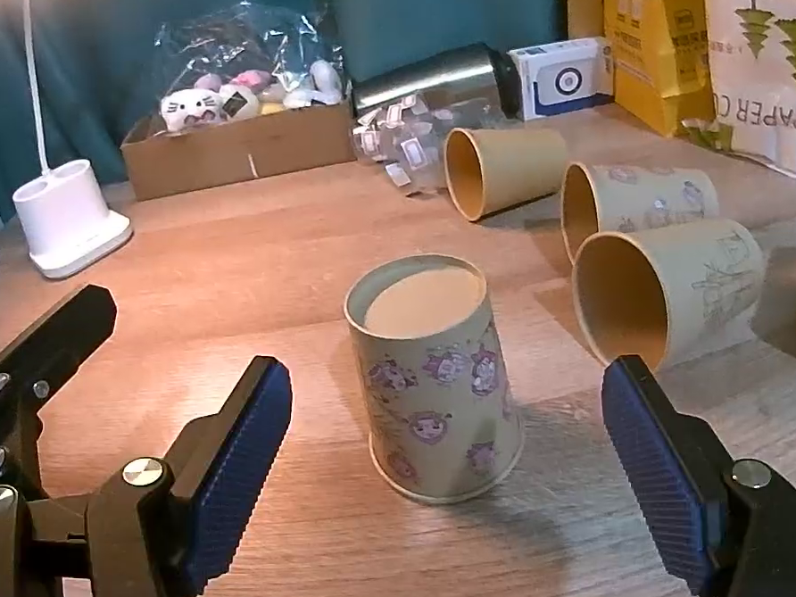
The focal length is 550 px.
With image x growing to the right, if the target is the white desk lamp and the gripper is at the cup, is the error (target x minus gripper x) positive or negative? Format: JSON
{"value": "negative"}

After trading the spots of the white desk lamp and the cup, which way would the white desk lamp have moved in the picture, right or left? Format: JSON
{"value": "right"}

